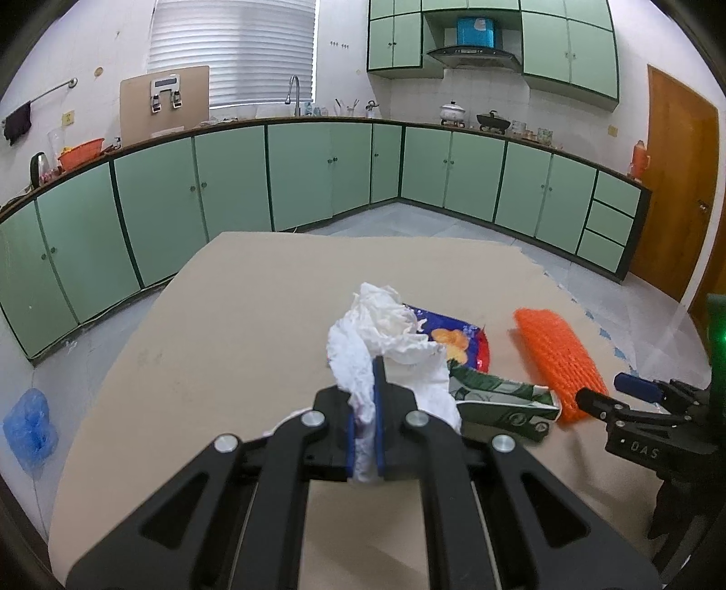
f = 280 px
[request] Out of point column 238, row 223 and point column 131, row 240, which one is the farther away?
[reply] Point column 238, row 223
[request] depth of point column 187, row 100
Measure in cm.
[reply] About 101.2 cm
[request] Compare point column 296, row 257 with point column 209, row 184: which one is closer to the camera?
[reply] Point column 296, row 257
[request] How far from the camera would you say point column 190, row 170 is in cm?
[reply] About 108.9 cm
